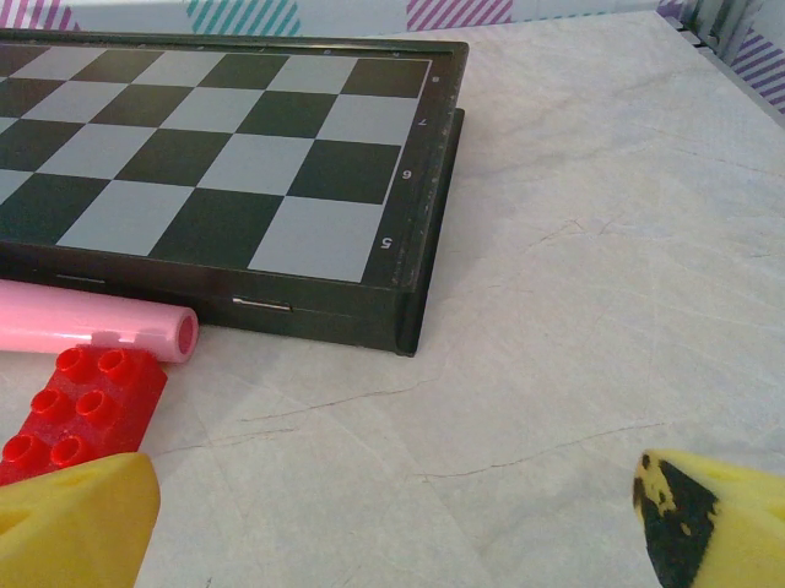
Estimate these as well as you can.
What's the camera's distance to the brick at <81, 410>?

15.4 cm

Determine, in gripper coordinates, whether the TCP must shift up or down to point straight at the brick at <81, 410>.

down

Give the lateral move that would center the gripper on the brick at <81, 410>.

10.0 cm to the left

